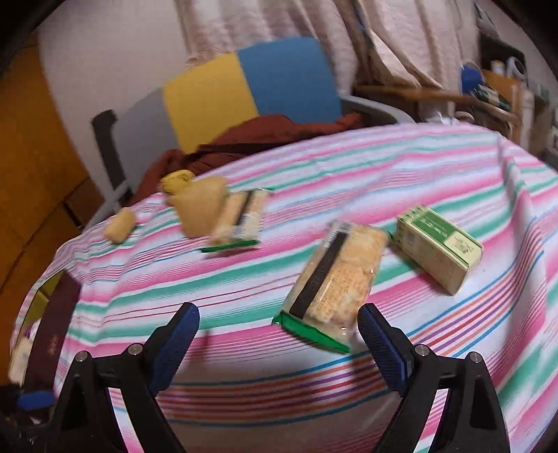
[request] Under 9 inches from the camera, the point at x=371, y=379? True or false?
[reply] True.
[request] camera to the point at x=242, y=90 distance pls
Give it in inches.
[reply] 28.7 inches.
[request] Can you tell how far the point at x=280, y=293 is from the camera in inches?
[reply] 6.5 inches.
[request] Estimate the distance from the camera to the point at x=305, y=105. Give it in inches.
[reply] 30.6 inches.
